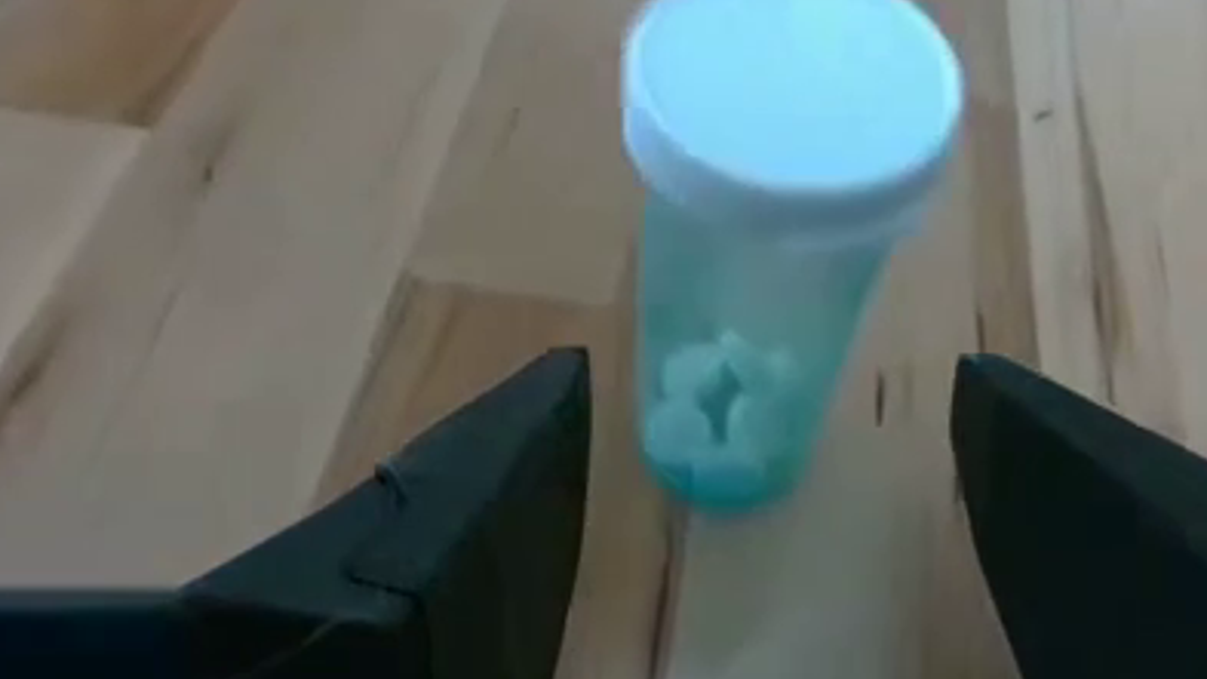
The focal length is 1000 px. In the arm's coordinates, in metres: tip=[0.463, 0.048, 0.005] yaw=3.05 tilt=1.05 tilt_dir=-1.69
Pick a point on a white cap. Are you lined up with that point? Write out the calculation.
White cap: at (793, 69)
Going straight down, the gripper lands at: (792, 400)
Offset right in the image ≈ -0.005 m
Offset up in the image ≈ 0.003 m
Image right, in the arm's axes = (cos(yaw), sin(yaw)) = (cos(3.05), sin(3.05)) = (-0.996, 0.091)
Image up, in the arm's axes = (-sin(yaw), cos(yaw)) = (-0.091, -0.996)
Move = offset right × image right + offset up × image up = -0.005 × (-0.996, 0.091) + 0.003 × (-0.091, -0.996) = (0.005, -0.003) m
Target = tip + move = (0.463, 0.048) + (0.005, -0.003) = (0.468, 0.045) m
Distance to move = √(0.005² + (-0.003)²) = 0.006 m
Lined up (within 0.02 m)? 0.006 < 0.02, so yes
